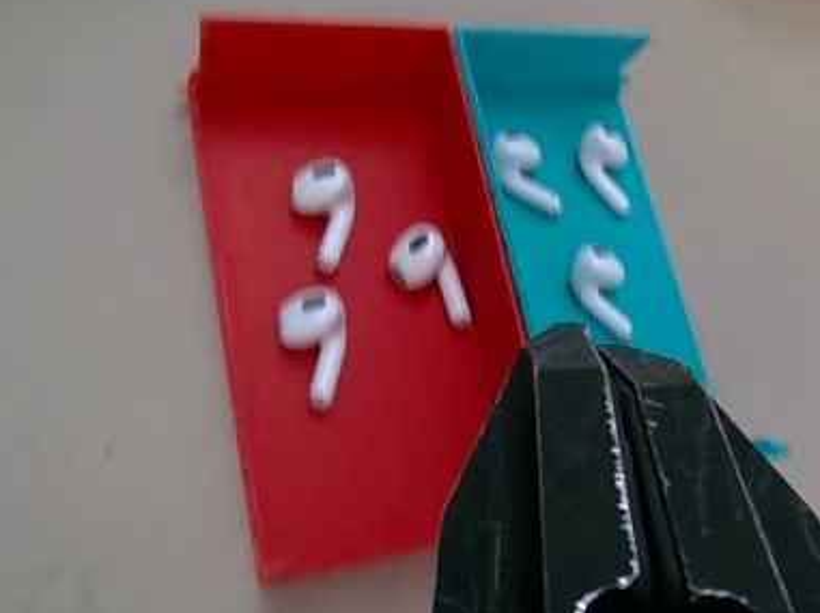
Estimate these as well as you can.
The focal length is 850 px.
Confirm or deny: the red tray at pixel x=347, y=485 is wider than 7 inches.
nope

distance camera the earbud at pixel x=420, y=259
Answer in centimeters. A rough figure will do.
Its depth is about 25 centimeters.

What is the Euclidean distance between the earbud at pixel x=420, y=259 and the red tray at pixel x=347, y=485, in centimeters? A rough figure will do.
The distance is about 7 centimeters.

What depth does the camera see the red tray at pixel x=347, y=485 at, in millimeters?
Looks like 225 millimeters.

